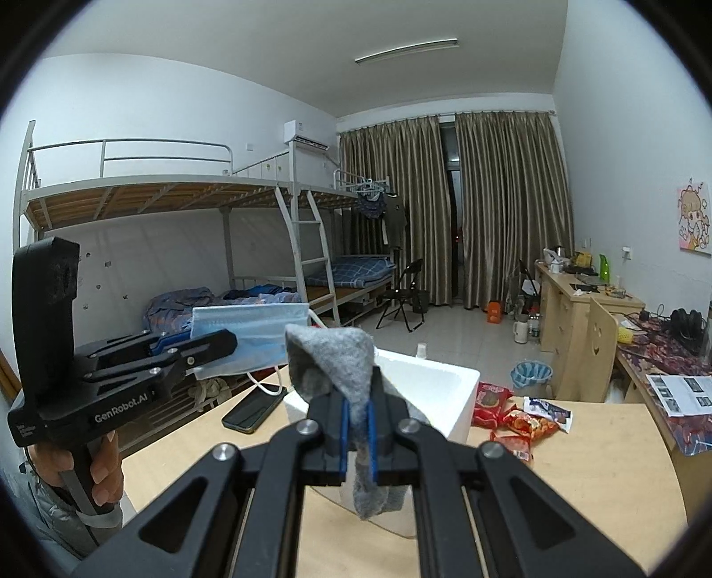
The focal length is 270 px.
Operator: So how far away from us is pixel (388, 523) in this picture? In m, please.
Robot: 0.239 metres
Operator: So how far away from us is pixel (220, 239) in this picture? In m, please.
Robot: 2.401 metres
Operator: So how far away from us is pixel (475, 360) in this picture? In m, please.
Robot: 2.132 metres
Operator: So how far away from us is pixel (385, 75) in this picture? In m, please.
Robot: 2.479 metres
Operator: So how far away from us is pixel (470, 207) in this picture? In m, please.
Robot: 3.160 metres
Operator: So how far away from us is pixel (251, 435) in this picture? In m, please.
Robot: 0.433 metres
